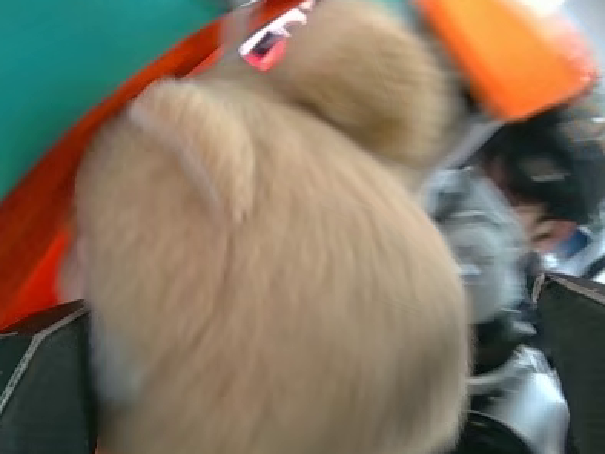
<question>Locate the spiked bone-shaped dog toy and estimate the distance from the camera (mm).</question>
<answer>No spiked bone-shaped dog toy visible</answer>
